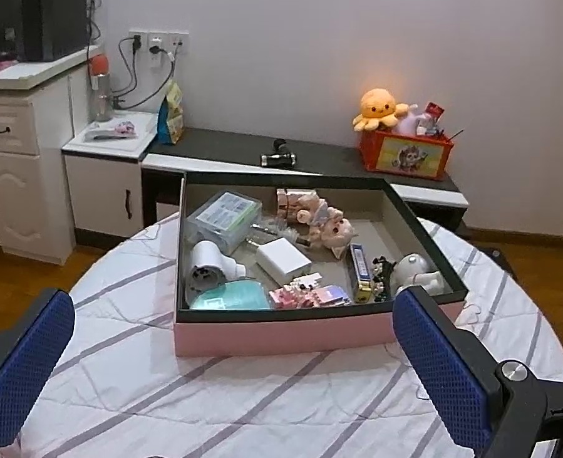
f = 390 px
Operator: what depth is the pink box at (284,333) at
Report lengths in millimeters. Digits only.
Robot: 324
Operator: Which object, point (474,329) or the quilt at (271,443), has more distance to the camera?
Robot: point (474,329)
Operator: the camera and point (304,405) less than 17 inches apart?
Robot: yes
